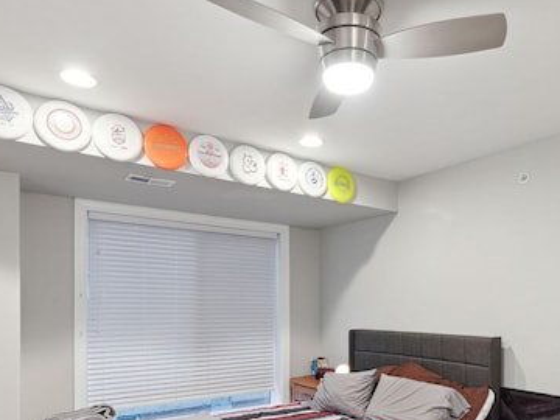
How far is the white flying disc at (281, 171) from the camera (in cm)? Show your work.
Edges: (281, 152), (281, 190)
True size ≈ 29.8 cm
Size in the image = 190 - 152 = 38 px
Focal length ≈ 480 px
Distance from the camera = focal length × true size / size in the image = 480 × 29.8 / 38 = 376.4 cm
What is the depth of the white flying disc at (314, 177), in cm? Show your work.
Edges: (312, 161), (312, 196)
True size ≈ 29.0 cm
Size in the image = 196 - 161 = 35 px
Distance from the camera = focal length × true size / size in the image = 480 × 29.0 / 35 = 397.7 cm
